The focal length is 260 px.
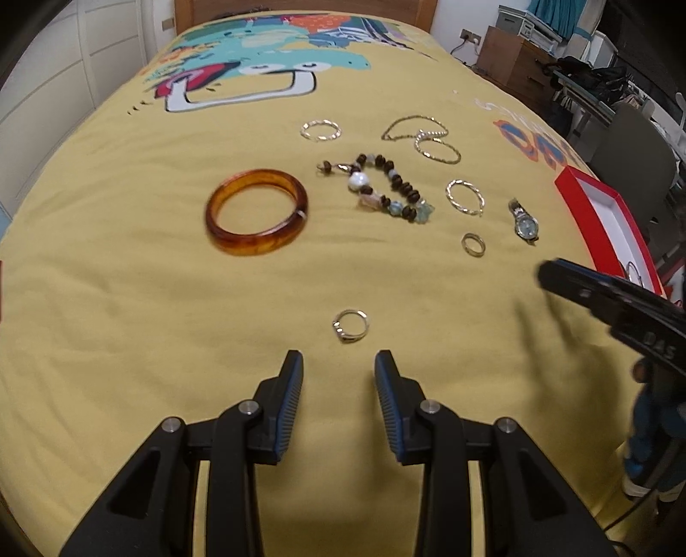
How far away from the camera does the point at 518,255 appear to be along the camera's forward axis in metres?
0.185

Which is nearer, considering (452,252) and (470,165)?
(452,252)

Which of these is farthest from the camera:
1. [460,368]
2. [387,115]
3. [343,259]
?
[387,115]

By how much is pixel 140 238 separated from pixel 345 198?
0.166 metres

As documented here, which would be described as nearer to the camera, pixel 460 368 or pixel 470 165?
pixel 460 368

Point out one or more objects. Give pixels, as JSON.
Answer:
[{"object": "small silver ring", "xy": [350, 325]}, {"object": "beaded bracelet", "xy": [386, 188]}, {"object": "plain ring", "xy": [473, 245]}, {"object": "amber bangle", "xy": [257, 211]}, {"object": "chair", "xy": [634, 142]}, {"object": "wooden cabinet", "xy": [514, 59]}]

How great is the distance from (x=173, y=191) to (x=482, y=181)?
0.956 feet

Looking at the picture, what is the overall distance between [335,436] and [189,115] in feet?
1.266

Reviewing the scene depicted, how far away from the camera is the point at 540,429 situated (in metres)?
0.121

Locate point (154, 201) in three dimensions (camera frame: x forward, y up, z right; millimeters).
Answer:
(178, 76, -160)

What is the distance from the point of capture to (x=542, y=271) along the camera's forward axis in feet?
0.426

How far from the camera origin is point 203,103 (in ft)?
0.877

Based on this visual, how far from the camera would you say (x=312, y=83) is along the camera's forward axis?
29.8 cm

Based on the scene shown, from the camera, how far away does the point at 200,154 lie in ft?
0.679

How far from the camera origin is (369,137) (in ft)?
0.763

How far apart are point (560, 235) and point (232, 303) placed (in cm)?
31.9

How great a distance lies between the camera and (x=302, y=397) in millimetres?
129

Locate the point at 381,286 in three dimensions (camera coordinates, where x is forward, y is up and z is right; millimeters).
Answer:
(161, 1, 26)
